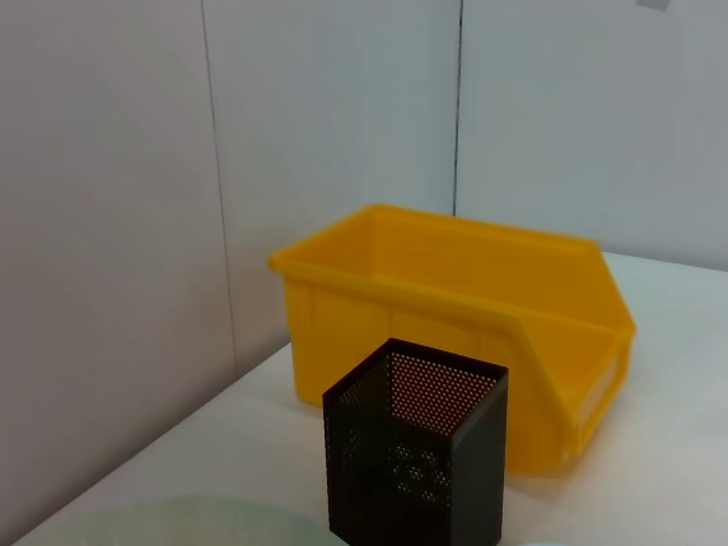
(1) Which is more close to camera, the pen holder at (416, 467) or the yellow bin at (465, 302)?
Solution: Comparing how far the pen holder at (416, 467) and the yellow bin at (465, 302) are from the camera, the nearer is the pen holder.
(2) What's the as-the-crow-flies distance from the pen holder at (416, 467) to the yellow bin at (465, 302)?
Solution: The estimated distance from the yellow bin at (465, 302) to the pen holder at (416, 467) is 120 mm.
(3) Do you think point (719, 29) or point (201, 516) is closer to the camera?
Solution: The nearer to the camera, of point (719, 29) and point (201, 516), is point (201, 516).
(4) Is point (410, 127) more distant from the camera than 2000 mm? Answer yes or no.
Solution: No.
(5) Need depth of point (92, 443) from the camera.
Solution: Relative to the camera, point (92, 443) sits at a depth of 508 mm.
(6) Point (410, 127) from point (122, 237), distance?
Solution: The estimated distance from point (122, 237) to point (410, 127) is 385 mm.
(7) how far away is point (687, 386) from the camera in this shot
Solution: Point (687, 386) has a depth from the camera of 596 mm.
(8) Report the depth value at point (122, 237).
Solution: Point (122, 237) sits 498 mm from the camera.
